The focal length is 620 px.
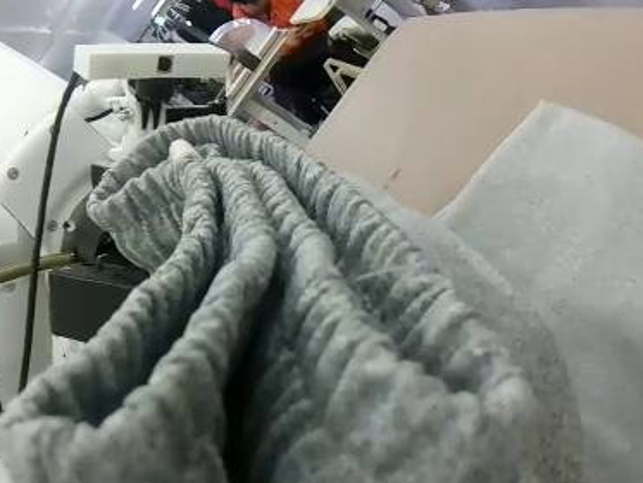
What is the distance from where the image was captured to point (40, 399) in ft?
0.229

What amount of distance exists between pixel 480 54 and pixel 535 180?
0.200 metres

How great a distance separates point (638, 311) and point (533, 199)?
0.102m

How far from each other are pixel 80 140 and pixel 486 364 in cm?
28.8

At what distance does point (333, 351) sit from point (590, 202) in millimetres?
207

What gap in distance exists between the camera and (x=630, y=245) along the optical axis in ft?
0.722

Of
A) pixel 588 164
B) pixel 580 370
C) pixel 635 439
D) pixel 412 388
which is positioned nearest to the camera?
pixel 412 388

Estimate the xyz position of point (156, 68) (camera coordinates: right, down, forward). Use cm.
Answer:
(-7.8, -8.6, 28.9)

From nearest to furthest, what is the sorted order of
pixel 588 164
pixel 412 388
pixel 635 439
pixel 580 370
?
pixel 412 388
pixel 635 439
pixel 580 370
pixel 588 164

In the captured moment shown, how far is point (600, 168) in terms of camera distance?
0.260 meters

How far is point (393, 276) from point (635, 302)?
0.142 meters

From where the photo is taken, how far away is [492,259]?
11.56 inches

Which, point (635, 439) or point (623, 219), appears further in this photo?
point (623, 219)

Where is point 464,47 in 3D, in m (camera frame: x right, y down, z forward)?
(0.120, -0.162, 0.496)

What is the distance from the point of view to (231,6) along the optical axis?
11.599 ft

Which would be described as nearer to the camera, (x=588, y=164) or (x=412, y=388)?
(x=412, y=388)

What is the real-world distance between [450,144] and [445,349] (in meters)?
0.343

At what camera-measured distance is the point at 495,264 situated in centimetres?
29.0

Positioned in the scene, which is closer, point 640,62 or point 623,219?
point 623,219

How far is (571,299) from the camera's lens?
233mm

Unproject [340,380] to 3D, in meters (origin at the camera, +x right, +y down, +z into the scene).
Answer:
(0.003, 0.019, 0.083)

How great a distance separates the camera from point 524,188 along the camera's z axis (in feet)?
0.990

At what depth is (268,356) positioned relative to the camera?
0.092 metres
